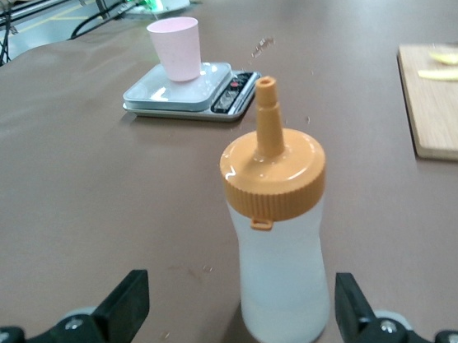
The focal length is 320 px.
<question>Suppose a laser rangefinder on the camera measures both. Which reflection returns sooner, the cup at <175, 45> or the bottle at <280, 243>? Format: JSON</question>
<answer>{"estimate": "the bottle"}</answer>
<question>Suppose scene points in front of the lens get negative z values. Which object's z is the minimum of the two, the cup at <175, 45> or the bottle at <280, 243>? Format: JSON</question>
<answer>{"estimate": "the cup"}</answer>
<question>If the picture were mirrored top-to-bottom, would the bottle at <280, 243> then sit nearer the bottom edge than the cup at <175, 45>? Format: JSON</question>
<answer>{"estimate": "no"}</answer>
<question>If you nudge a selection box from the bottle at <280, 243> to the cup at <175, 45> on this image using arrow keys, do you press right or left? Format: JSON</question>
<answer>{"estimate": "left"}</answer>
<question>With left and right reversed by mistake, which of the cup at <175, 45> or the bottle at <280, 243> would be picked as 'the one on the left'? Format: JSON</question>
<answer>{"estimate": "the bottle"}</answer>
